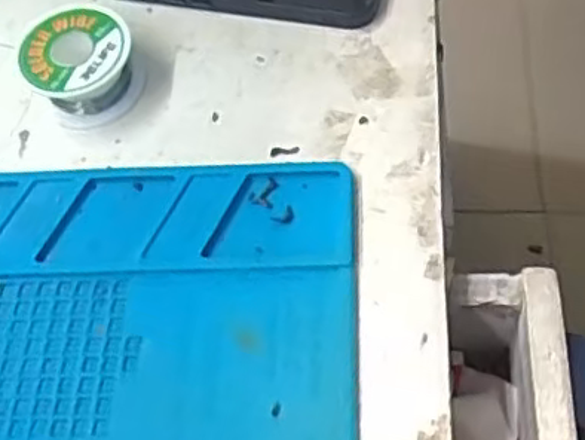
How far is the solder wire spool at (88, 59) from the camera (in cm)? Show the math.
Edge pixels: (18, 70), (142, 70)
Actual span ~ 5.9 cm
Span in pixels = 142 - 18 = 124 px
Focal length ~ 840 px
Distance = focal length * actual span / span in pixels = 840 * 5.9 / 124 = 40.0 cm
